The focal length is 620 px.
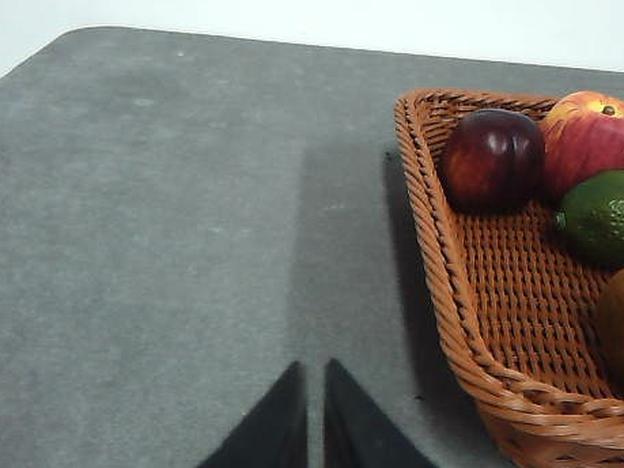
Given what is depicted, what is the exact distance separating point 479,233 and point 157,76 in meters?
0.358

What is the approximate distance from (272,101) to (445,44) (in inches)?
10.32

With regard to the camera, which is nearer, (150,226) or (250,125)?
(150,226)

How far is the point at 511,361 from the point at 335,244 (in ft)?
0.418

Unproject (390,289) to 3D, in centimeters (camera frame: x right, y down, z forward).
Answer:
(4.3, 3.0, 33.6)

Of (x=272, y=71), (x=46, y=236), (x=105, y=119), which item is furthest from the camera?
(x=272, y=71)

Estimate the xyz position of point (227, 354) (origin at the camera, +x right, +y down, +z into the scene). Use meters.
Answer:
(-0.039, 0.056, 0.286)

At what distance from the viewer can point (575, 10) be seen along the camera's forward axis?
2.243ft

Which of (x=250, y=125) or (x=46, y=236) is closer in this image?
(x=46, y=236)

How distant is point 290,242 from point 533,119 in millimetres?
190

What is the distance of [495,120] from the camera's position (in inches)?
14.56

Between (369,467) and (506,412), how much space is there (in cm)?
13.0

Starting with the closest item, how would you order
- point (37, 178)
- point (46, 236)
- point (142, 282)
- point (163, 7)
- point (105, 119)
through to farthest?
point (142, 282) → point (46, 236) → point (37, 178) → point (105, 119) → point (163, 7)

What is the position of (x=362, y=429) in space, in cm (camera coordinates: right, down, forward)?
(0.8, 2.9, 9.3)

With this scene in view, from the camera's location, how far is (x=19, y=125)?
1.539 feet

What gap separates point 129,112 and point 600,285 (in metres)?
0.373

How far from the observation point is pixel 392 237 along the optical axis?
14.96 inches

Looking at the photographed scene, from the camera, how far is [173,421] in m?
0.253

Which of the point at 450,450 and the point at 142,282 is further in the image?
the point at 142,282

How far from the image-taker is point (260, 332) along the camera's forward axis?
300 mm

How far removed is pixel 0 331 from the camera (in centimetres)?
28.8

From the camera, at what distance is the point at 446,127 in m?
0.425

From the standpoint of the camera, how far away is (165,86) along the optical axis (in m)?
0.566
